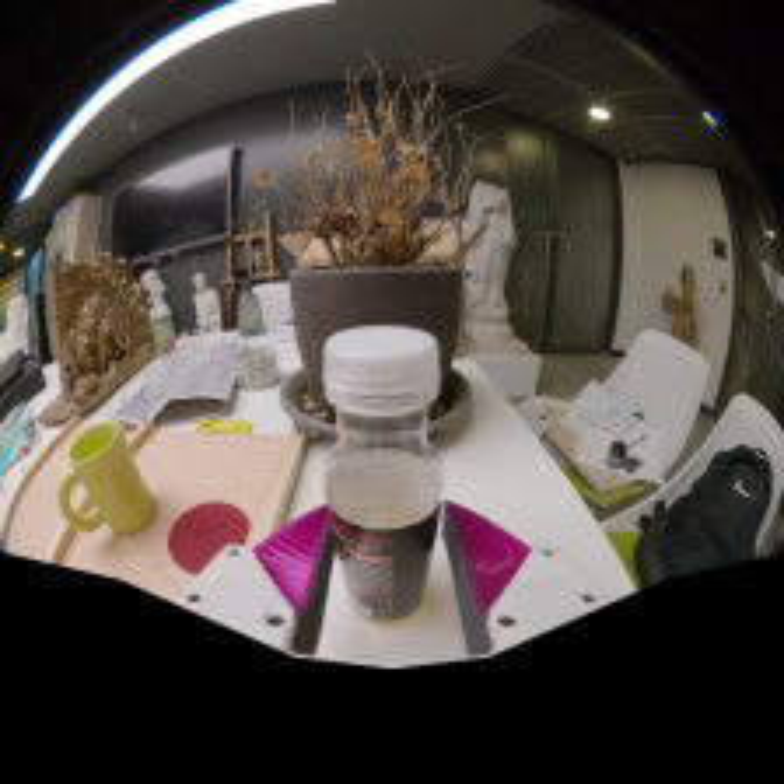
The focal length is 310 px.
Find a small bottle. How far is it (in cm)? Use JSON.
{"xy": [383, 474], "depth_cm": 9.8}
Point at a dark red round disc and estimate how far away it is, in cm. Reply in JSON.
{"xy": [201, 533], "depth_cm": 21.6}
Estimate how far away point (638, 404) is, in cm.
83.9
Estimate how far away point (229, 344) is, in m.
0.731
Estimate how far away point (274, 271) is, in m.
2.129
